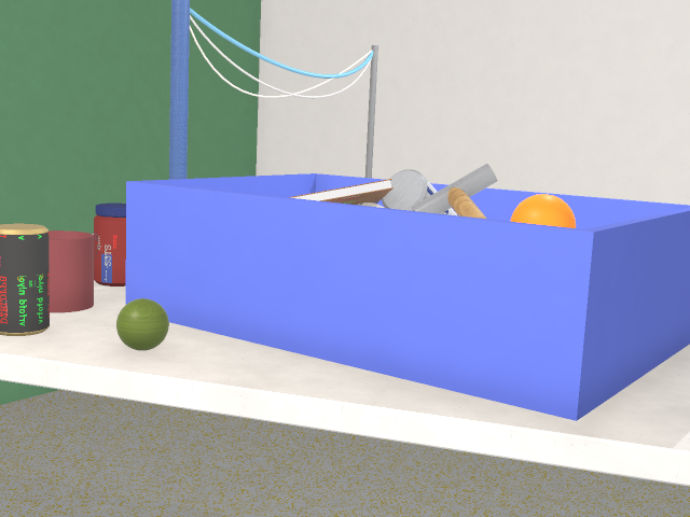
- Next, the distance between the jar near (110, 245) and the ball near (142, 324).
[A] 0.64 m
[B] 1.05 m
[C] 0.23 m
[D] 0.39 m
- [D] 0.39 m
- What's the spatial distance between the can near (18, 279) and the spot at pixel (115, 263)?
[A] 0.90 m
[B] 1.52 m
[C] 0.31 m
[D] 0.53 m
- [C] 0.31 m
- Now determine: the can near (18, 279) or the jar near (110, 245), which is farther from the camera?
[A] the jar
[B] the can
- [A] the jar
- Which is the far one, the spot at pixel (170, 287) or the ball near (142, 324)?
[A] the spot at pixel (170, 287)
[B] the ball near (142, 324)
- [A] the spot at pixel (170, 287)
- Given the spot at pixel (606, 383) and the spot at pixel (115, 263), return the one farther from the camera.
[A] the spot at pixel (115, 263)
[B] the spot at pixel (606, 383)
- [A] the spot at pixel (115, 263)
